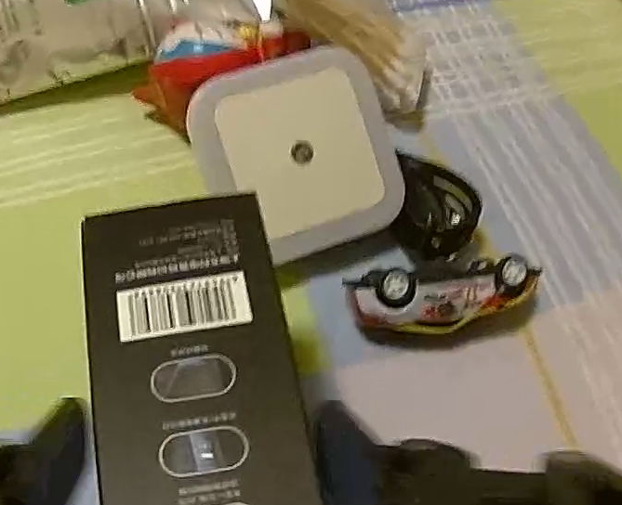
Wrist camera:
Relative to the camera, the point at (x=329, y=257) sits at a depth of 10in.
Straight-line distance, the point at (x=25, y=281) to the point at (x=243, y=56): 5in.
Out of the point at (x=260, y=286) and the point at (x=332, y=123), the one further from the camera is the point at (x=332, y=123).
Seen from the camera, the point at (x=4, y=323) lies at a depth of 9in.
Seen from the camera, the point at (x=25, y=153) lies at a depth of 11in.
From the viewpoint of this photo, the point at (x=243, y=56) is 10in away.
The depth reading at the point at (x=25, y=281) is 10in.
